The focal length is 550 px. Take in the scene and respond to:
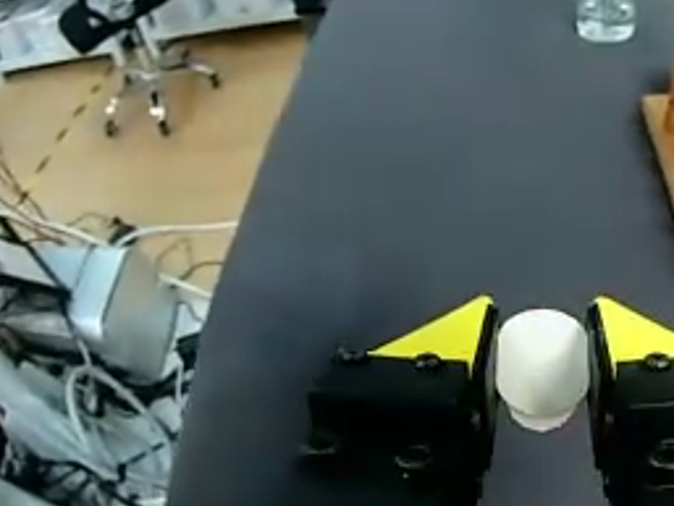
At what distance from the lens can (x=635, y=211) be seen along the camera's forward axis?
33.2 centimetres

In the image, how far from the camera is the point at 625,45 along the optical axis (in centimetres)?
44.2

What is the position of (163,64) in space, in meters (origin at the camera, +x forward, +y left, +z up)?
(2.275, 0.804, 0.745)

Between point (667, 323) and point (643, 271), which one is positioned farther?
point (643, 271)

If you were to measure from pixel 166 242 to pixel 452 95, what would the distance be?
131.2 cm

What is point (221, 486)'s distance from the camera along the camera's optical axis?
0.309m

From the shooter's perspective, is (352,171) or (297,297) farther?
(352,171)

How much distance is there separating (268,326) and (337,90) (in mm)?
254

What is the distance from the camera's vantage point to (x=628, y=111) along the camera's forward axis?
1.278 feet

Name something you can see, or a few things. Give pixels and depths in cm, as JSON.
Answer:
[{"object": "small white stopper", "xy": [544, 370], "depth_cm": 8.9}]

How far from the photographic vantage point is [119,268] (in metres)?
1.101

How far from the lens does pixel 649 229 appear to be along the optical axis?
0.319m

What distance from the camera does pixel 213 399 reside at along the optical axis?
0.346m

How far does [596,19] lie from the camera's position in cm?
43.8

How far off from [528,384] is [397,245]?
0.290 metres

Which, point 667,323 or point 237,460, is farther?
point 237,460

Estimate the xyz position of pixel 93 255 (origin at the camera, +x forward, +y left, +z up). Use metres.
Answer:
(1.142, 0.543, -0.040)

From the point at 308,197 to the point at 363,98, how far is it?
0.416 ft
